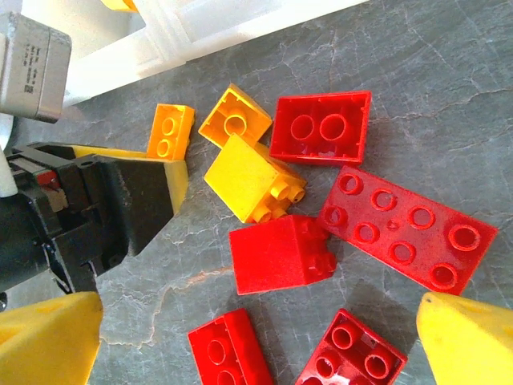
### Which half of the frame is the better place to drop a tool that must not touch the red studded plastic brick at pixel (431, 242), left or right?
left

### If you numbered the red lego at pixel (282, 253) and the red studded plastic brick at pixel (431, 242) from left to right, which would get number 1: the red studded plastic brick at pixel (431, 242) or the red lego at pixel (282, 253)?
the red lego

